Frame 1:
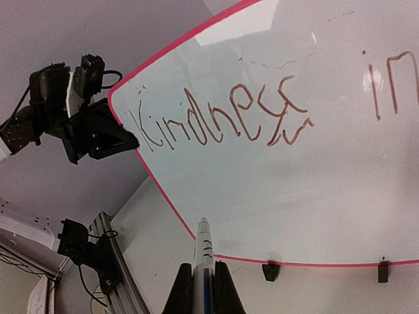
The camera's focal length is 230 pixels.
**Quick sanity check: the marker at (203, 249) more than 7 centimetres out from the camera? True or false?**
True

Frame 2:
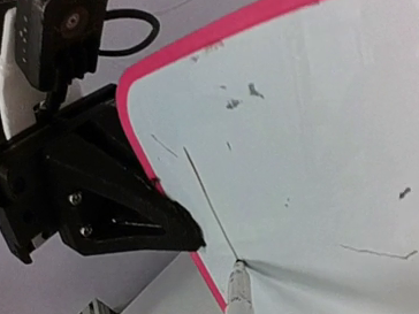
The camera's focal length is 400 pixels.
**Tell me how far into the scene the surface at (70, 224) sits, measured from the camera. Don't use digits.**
Nineteen centimetres

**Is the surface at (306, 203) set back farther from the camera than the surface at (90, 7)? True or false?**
False

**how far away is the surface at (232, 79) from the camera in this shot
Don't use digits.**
Eleven centimetres

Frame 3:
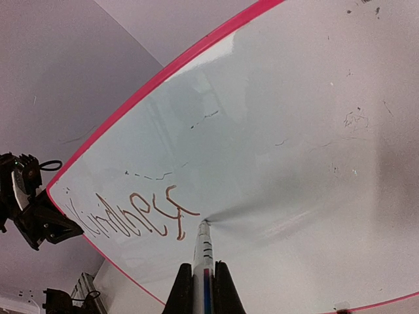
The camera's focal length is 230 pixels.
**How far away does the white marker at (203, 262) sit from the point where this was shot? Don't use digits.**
Ten centimetres

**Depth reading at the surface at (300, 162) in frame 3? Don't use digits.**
Eleven centimetres

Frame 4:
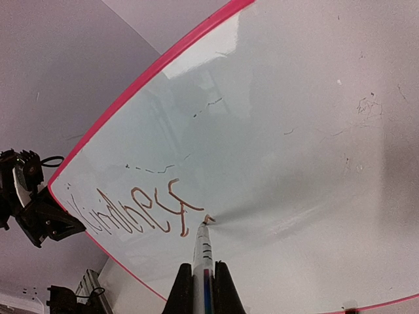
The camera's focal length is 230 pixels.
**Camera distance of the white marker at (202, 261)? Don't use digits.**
Ten centimetres

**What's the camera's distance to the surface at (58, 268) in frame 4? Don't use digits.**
Fifty-six centimetres

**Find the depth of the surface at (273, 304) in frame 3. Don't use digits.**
Twenty-one centimetres

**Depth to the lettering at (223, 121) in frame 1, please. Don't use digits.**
Twenty centimetres

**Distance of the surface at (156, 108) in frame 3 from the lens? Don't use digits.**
Thirteen centimetres

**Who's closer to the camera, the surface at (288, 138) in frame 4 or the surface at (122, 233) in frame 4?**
The surface at (288, 138) in frame 4

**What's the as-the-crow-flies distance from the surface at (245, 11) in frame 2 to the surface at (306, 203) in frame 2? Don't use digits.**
Six centimetres

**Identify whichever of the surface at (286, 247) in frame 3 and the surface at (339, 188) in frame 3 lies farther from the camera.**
The surface at (286, 247) in frame 3

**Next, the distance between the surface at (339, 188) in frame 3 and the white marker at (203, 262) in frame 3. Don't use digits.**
Nine centimetres

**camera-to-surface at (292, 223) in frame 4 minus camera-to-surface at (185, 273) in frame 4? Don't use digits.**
Five centimetres

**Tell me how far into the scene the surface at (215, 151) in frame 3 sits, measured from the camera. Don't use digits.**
Thirteen centimetres

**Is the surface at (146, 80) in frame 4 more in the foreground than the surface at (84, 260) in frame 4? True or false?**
True

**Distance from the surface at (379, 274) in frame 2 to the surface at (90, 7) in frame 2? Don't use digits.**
Fifteen centimetres

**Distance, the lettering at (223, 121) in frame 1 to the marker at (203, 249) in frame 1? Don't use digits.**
Twelve centimetres

